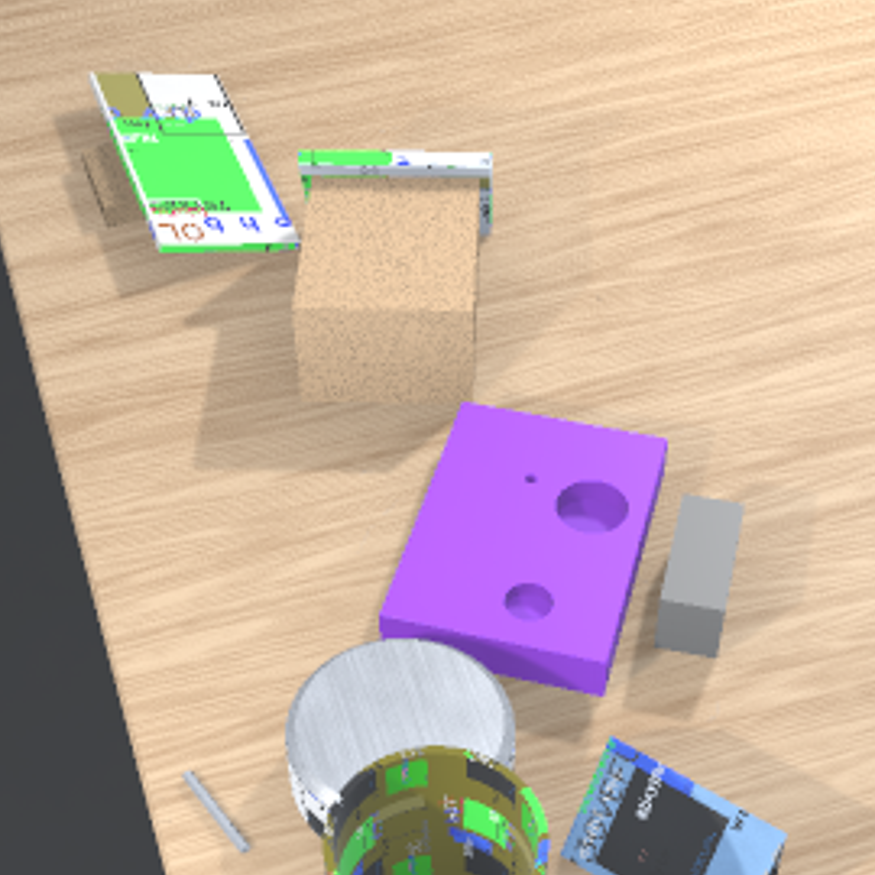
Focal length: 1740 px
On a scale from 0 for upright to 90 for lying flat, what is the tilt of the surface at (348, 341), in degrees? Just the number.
0

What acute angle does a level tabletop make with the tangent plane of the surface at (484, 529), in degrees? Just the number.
0

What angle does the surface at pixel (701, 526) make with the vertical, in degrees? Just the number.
90

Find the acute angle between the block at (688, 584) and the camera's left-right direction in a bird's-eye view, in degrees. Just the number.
76

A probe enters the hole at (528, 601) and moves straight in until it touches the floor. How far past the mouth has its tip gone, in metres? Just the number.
0.007

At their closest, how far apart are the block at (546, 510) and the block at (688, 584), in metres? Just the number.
0.013

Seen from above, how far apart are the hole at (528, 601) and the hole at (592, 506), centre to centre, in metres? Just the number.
0.059

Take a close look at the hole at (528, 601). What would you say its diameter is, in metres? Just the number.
0.020

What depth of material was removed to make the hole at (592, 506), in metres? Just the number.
0.012

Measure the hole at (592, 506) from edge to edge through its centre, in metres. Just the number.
0.030

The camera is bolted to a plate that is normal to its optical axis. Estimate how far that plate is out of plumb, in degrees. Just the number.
45

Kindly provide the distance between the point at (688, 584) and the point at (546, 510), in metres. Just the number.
0.073

